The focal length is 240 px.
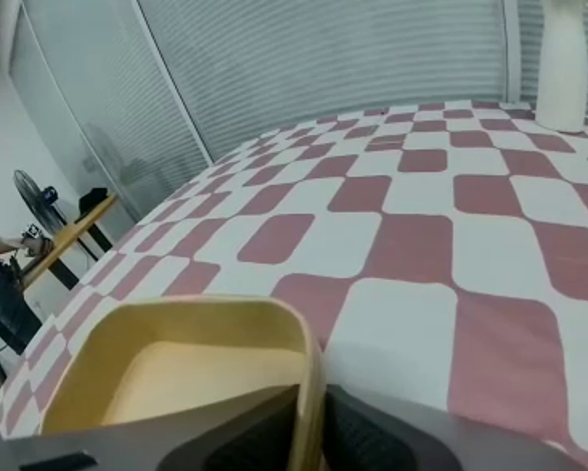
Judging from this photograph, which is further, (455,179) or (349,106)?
(349,106)

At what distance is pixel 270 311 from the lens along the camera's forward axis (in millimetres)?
125

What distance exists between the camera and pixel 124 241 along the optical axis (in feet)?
1.530

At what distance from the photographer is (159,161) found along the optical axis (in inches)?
47.65

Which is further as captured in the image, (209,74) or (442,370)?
(209,74)

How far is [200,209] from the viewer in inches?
16.63

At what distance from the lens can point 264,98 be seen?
2.517ft

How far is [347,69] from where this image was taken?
60.0cm

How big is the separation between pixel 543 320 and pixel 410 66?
2.169 ft

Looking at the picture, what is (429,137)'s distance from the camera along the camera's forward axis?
356 mm

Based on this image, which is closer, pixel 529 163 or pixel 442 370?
pixel 442 370

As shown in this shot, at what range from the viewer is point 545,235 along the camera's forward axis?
0.135m

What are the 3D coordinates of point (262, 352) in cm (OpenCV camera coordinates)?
(-2.0, 7.0, 13.6)

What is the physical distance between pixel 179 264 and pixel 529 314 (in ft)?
1.120

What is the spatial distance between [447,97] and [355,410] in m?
0.717

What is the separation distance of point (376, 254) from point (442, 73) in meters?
0.604

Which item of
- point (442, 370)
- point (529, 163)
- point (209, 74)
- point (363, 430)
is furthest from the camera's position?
point (209, 74)

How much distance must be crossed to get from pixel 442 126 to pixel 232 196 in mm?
400

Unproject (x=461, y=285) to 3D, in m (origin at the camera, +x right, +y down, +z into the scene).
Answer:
(0.110, 0.031, 0.134)

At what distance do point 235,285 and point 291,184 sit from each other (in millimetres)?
200

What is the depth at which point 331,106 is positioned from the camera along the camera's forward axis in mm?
688

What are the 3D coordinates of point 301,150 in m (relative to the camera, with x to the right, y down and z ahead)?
(0.013, -0.179, 0.503)

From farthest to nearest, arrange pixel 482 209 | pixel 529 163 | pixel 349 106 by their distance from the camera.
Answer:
pixel 349 106
pixel 529 163
pixel 482 209
